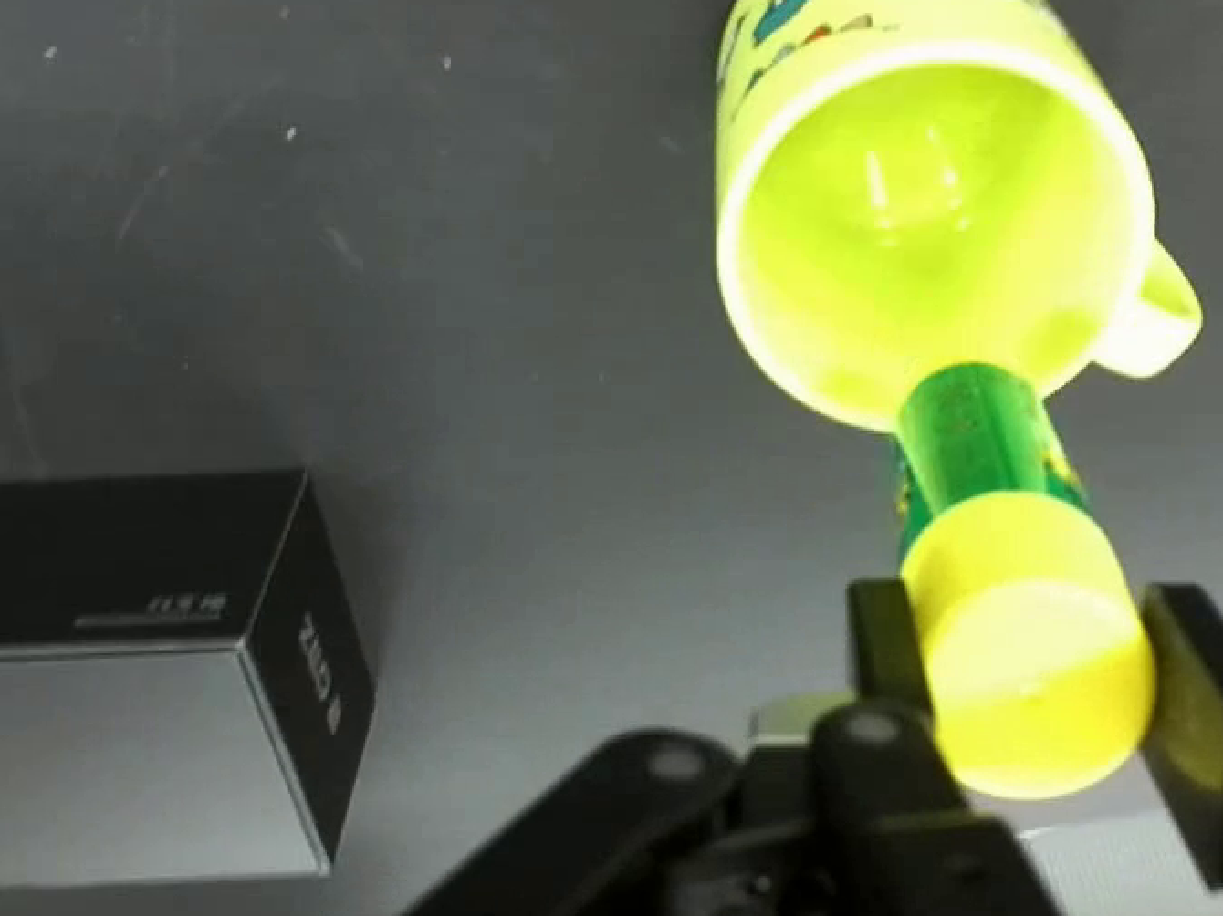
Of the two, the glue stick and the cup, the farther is the cup.
